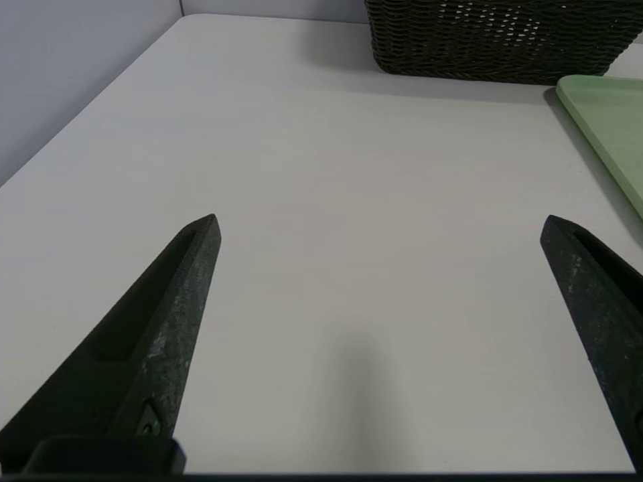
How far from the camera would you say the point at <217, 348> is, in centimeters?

~20.7 centimeters

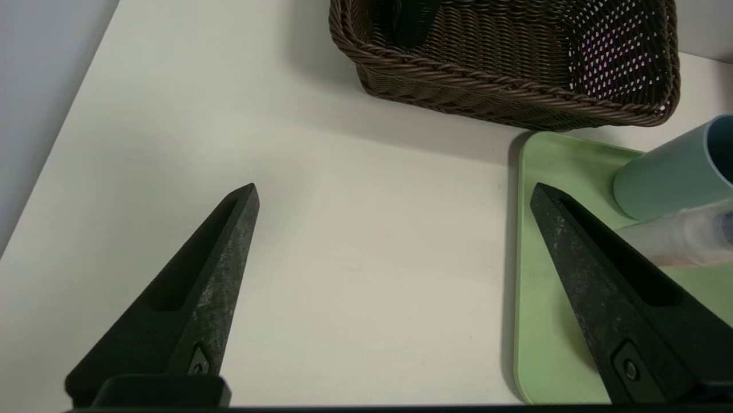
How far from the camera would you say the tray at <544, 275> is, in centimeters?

~34.9 centimeters

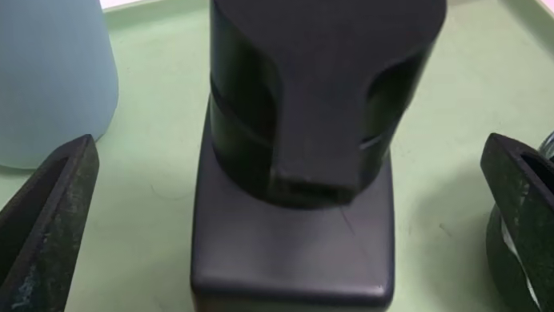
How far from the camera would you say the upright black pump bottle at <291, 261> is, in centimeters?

~8.8 centimeters

